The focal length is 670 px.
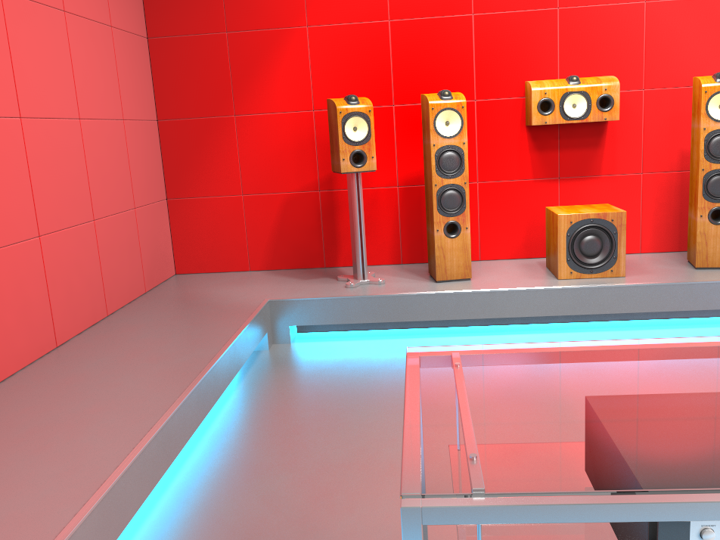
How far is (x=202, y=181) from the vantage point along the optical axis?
4320 millimetres

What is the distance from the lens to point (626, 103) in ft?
13.1

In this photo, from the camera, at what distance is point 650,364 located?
3.79 feet

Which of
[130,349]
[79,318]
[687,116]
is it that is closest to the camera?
[130,349]

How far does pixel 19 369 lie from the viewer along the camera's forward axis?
2723 millimetres

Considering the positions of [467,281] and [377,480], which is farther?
[467,281]

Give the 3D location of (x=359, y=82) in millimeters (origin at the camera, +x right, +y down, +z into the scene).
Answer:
(-2, -1154, 4107)

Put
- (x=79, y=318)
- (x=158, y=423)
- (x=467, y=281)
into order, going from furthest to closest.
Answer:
1. (x=467, y=281)
2. (x=79, y=318)
3. (x=158, y=423)

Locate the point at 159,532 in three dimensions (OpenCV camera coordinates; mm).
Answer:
(-588, 767, 1982)

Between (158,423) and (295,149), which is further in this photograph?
(295,149)

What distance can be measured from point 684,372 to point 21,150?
2658 mm

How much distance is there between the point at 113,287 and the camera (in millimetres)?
3565

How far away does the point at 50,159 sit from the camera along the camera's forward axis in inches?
119

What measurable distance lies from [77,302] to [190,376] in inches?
39.2

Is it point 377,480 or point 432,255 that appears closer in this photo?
point 377,480

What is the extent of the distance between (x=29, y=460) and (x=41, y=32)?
1968 mm

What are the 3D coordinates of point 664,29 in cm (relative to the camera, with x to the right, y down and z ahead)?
(179, -141, 390)

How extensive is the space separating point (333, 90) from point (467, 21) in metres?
0.90

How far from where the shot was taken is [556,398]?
3.42 ft

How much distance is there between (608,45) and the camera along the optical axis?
3942 mm

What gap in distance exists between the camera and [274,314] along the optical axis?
11.9 feet

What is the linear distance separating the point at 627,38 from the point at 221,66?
245cm

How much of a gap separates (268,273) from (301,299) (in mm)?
776
